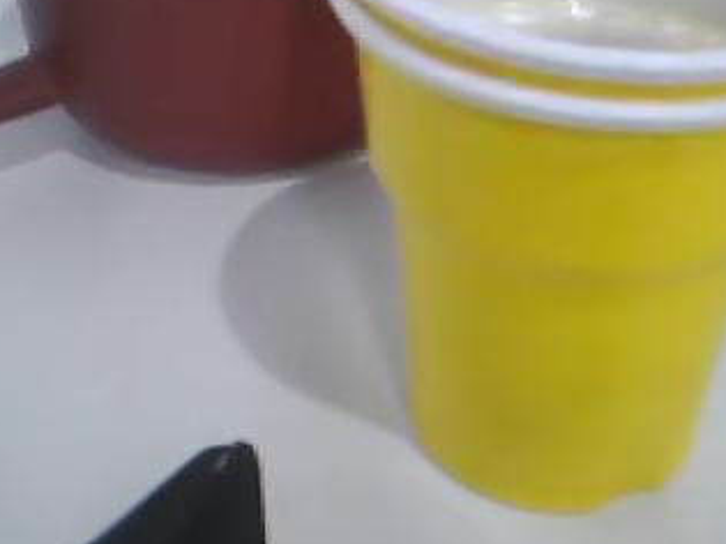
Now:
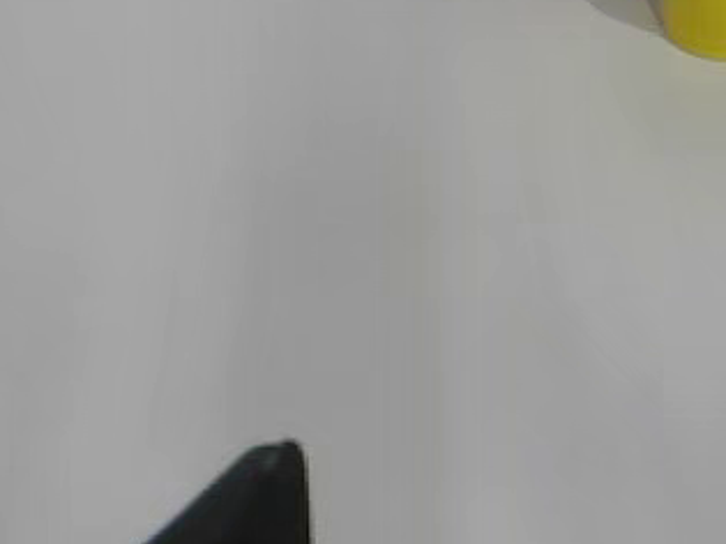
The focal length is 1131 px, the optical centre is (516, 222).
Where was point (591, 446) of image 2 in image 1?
out of view
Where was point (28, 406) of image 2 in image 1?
out of view
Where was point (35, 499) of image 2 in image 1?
out of view
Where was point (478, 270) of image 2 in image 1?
out of view
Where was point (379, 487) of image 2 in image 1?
out of view
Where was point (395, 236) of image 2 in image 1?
out of view
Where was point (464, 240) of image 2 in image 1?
out of view
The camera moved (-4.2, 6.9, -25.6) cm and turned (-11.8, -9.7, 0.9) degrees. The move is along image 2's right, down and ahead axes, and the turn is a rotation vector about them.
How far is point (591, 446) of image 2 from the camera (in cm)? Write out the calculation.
In image 1: out of view, so can't triangulate
Estimated depth ≈ 32.3 cm
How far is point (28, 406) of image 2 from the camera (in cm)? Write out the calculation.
In image 1: out of view, so can't triangulate
Estimated depth ≈ 34.3 cm
